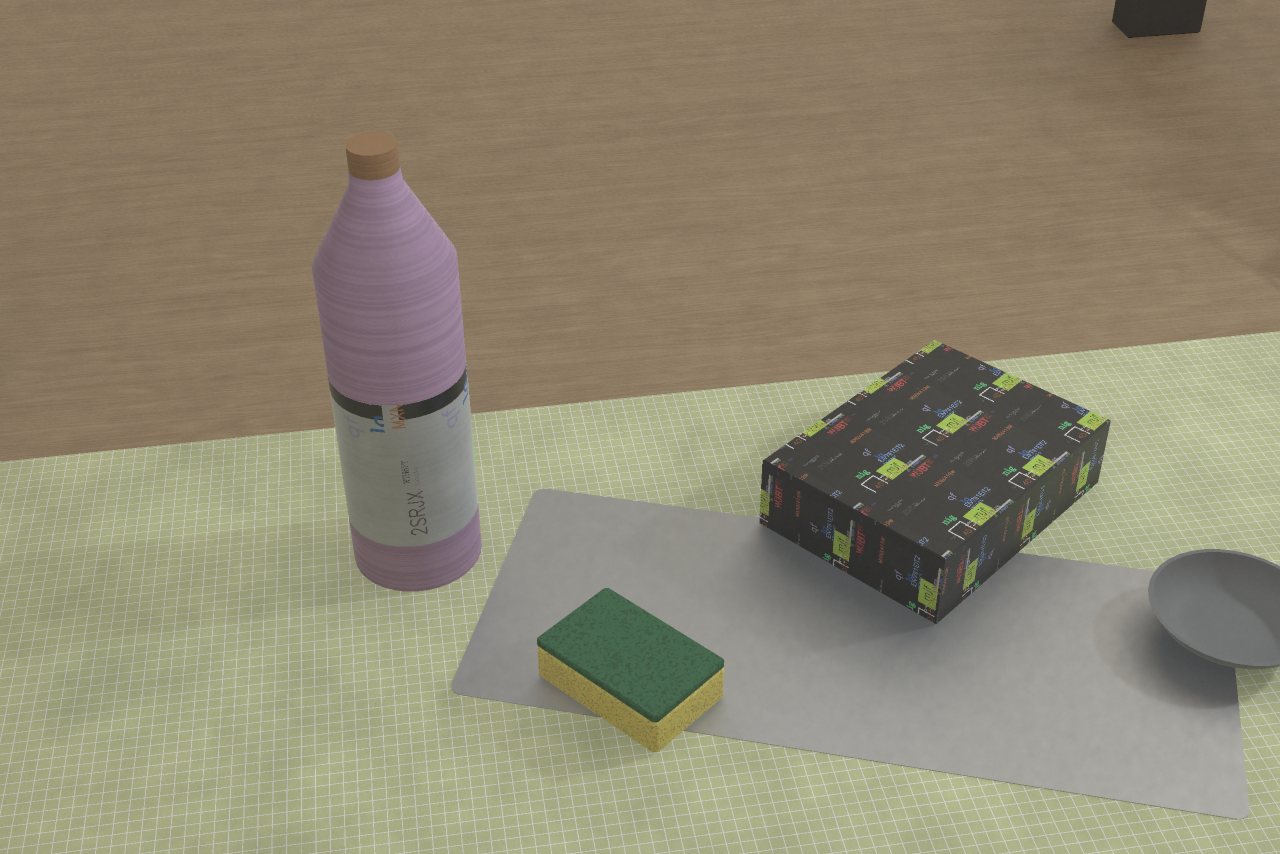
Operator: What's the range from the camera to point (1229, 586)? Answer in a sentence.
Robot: It's about 107.9 cm away.
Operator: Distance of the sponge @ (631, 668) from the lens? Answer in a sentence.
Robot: It's 98.5 cm away.
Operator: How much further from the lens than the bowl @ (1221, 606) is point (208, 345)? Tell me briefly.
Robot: Approximately 174.3 cm.
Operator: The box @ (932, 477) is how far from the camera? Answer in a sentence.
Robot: I'd say 109.3 cm.
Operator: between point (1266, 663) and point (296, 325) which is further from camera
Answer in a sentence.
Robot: Point (296, 325) is more distant.
